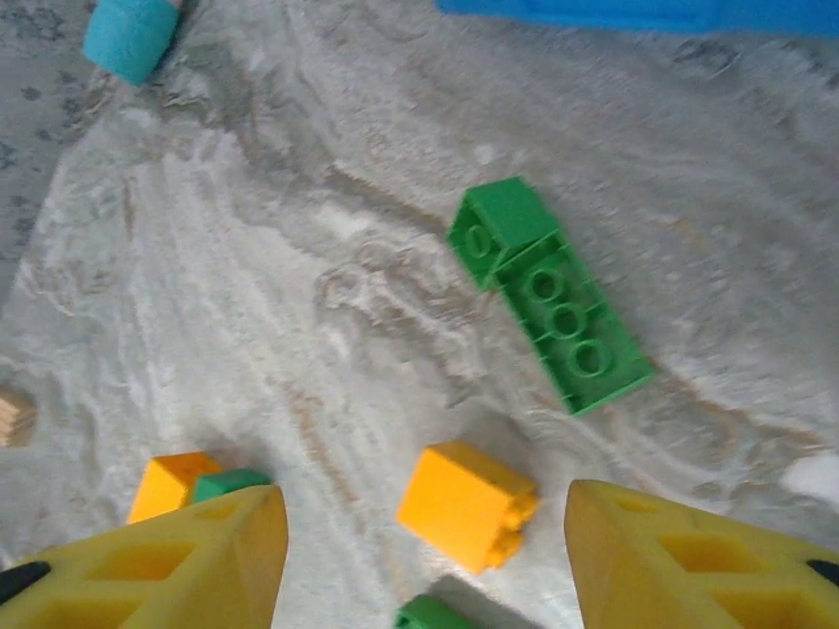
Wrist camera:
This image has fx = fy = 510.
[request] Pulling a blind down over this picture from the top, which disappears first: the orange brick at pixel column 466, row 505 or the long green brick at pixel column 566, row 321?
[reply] the long green brick
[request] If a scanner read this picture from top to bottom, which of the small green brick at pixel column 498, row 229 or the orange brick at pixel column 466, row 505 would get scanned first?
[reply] the small green brick
